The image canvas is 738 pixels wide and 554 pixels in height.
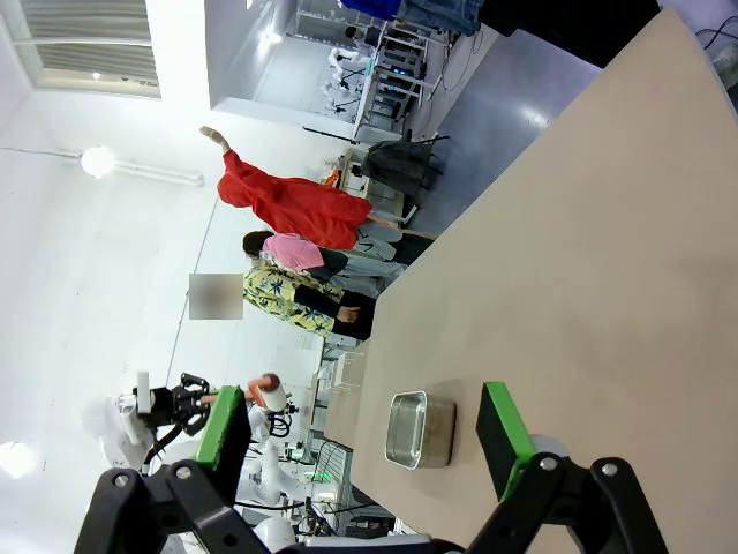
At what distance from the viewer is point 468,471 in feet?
1.778

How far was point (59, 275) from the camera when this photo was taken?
3883 mm

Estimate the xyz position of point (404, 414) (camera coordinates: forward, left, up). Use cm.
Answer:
(76.8, -6.5, -24.9)

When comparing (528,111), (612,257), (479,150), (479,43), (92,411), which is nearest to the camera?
(612,257)

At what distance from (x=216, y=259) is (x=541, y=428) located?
4588 mm

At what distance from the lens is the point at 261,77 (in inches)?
163.07

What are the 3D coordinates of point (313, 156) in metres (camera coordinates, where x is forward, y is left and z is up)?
(4.146, 0.587, 1.314)

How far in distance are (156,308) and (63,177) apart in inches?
84.54

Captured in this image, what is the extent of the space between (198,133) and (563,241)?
13.864ft

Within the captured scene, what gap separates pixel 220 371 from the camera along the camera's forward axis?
4.339 m

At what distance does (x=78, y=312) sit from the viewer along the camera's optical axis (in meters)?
3.892

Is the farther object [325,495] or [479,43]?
[479,43]

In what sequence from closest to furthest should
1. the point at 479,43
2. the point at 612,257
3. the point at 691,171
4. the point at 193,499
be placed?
the point at 193,499
the point at 691,171
the point at 612,257
the point at 479,43

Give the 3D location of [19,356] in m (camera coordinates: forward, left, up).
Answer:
(3.518, 4.022, -0.824)

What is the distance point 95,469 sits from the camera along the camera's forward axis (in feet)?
11.826

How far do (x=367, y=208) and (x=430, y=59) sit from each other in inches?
122.02

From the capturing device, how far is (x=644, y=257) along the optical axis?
0.326 metres

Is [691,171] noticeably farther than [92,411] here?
No

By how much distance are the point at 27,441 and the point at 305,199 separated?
430.9 cm

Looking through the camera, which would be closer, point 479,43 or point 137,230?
point 479,43

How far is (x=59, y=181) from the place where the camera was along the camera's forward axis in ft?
13.273

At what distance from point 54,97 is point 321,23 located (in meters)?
3.191

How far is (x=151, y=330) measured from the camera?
4.158 metres
